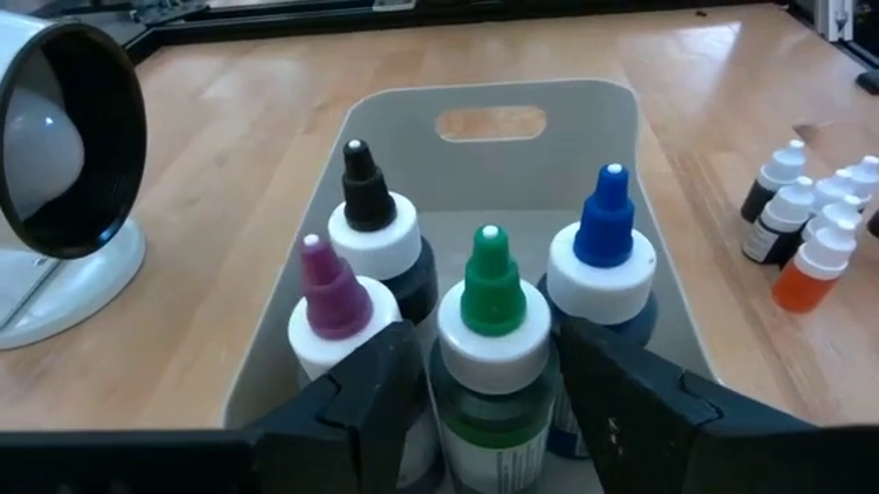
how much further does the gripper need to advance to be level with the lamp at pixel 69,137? Around 12.6 cm.
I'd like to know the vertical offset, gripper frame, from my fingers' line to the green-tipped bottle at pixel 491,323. 0.7 cm up.
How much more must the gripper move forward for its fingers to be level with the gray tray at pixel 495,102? Around 14.6 cm.
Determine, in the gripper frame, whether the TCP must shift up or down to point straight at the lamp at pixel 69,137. Up.
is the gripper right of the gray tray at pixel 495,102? No.
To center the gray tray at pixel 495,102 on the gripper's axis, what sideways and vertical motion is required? 1.6 cm right, then 5.0 cm up.
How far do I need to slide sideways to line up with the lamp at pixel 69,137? 19.5 cm left.
